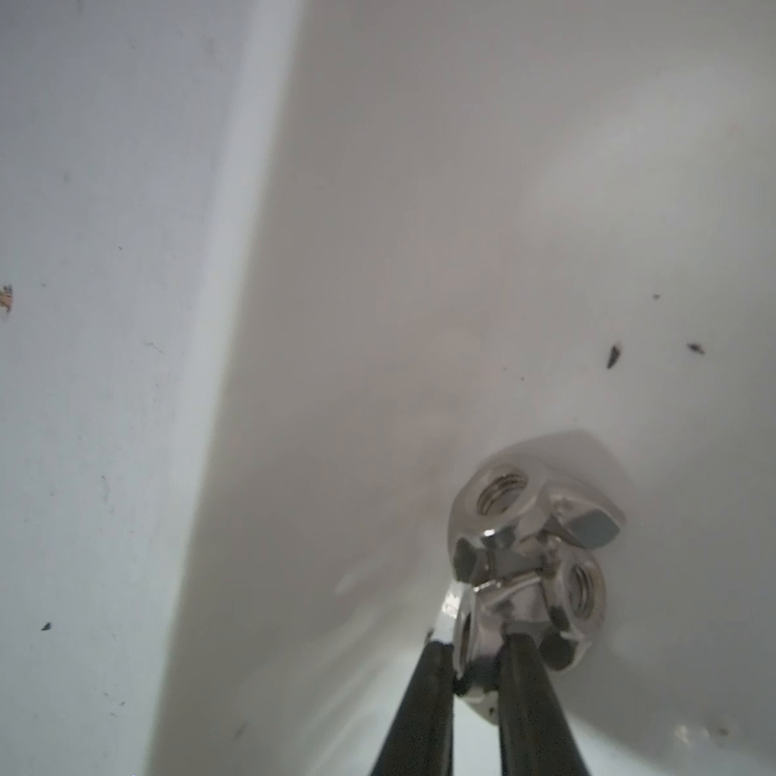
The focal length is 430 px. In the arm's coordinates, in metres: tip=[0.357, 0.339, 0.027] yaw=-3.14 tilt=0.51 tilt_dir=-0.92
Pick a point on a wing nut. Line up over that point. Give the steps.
Wing nut: at (525, 598)
Where the gripper would land: (468, 617)
Error right in the image ≈ 0.014 m
Error up in the image ≈ 0.010 m
Image right, in the arm's axes = (cos(yaw), sin(yaw)) = (cos(-3.14), sin(-3.14)) = (-1.000, -0.002)
Image up, in the arm's axes = (-sin(yaw), cos(yaw)) = (0.002, -1.000)
Move = error right * image right + error up * image up = 0.014 * (-1.000, -0.002) + 0.010 * (0.002, -1.000) = (-0.014, -0.010) m
Target = tip + move = (0.357, 0.339) + (-0.014, -0.010) = (0.343, 0.329) m
Length of the move = sqrt((-0.014)^2 + (-0.010)^2) = 0.017 m
Lined up before moving (within 0.02 m)? 0.017 < 0.02, so yes
